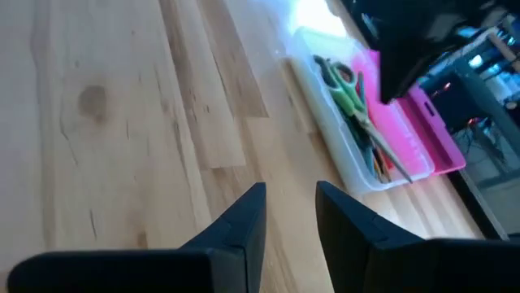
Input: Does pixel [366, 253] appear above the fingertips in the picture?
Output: no
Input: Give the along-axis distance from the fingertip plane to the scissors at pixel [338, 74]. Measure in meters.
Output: approx. 0.243 meters
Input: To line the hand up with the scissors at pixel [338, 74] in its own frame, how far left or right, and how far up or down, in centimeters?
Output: 8.0 centimeters to the right; 2.5 centimeters up
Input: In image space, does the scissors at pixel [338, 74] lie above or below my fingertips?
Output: above
